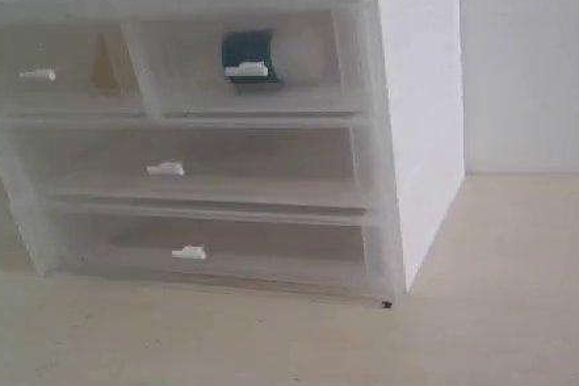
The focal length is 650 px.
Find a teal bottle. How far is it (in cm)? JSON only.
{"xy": [247, 53], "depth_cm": 44.6}
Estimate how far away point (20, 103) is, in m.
0.523
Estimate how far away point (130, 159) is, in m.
0.521
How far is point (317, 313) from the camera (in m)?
0.505
